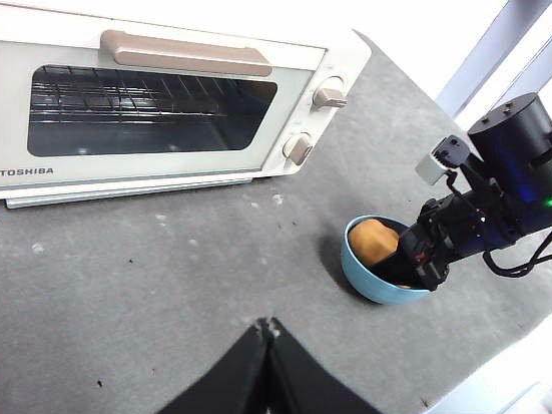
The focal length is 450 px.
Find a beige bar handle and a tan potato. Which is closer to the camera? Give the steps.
Beige bar handle: pixel (129, 49), depth ≈ 30.8 cm
Tan potato: pixel (372, 240), depth ≈ 51.4 cm
Compare the depths: 30.8 < 51.4
Closer: beige bar handle
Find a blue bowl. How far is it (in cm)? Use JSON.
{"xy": [376, 290], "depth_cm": 49.1}
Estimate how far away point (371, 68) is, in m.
1.028
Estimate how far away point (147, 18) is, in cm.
32.3
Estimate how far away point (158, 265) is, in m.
0.445
